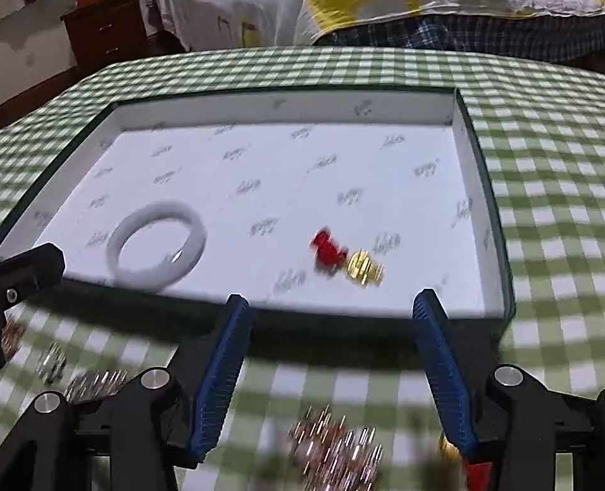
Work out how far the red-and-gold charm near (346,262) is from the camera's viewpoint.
8.5 inches

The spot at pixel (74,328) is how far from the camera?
8.1 inches

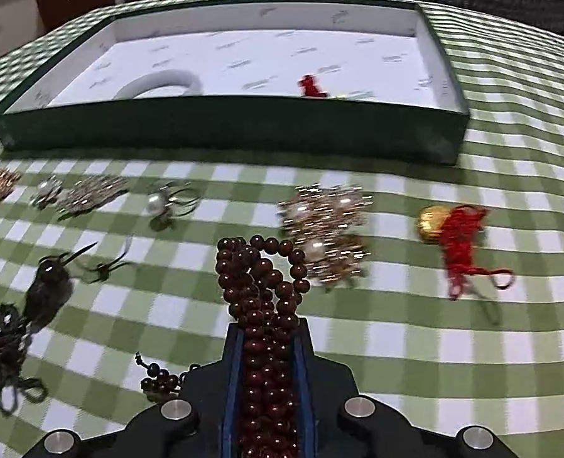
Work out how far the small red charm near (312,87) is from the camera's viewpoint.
9.2 inches

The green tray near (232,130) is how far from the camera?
8.1 inches

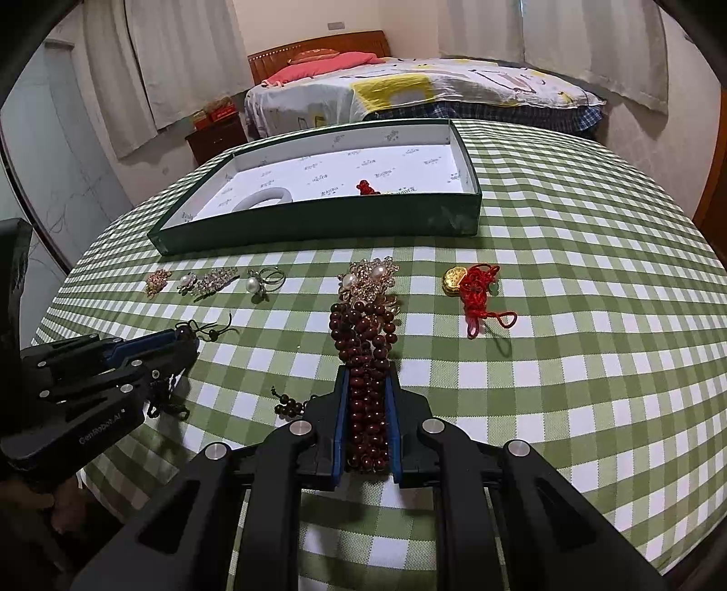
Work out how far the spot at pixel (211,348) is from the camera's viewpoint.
6.4 inches

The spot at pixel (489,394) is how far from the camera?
4.6 inches

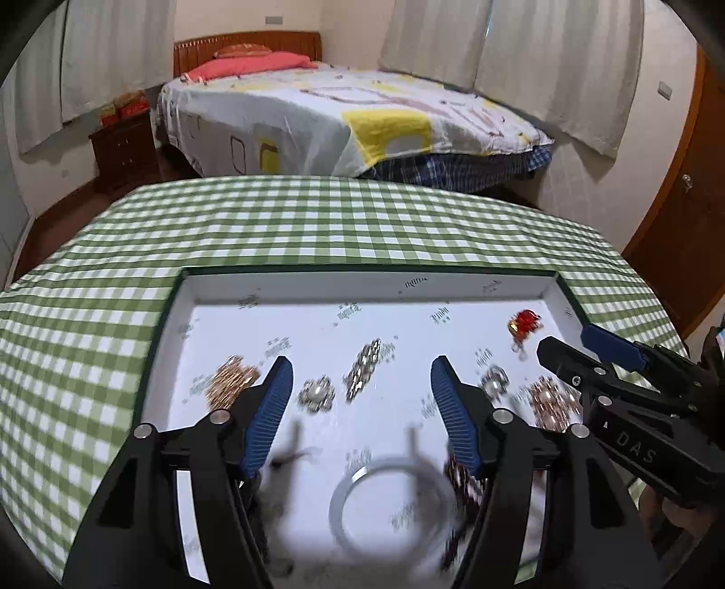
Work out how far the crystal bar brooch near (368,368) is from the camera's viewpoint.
7.1 inches

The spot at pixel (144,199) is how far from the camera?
12.9 inches

